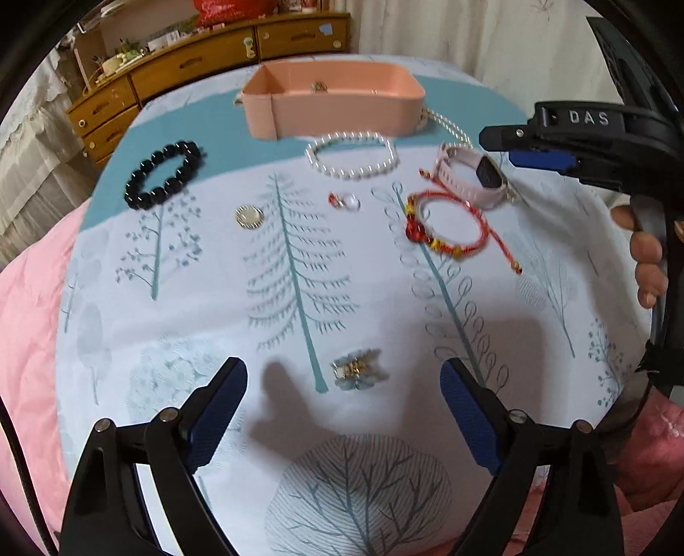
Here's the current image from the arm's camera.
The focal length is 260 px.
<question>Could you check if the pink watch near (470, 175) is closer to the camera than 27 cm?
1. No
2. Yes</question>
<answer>2.</answer>
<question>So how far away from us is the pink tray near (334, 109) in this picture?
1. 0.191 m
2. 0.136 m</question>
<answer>1.</answer>
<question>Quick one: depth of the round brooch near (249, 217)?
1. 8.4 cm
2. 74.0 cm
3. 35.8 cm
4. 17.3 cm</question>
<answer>4.</answer>
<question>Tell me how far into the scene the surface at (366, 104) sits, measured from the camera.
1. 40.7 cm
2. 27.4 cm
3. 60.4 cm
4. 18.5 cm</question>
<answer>4.</answer>
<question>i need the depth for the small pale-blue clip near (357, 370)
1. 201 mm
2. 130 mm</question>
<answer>2.</answer>
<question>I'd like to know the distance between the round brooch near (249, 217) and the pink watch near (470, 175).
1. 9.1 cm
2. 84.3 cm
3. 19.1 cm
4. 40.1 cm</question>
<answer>3.</answer>
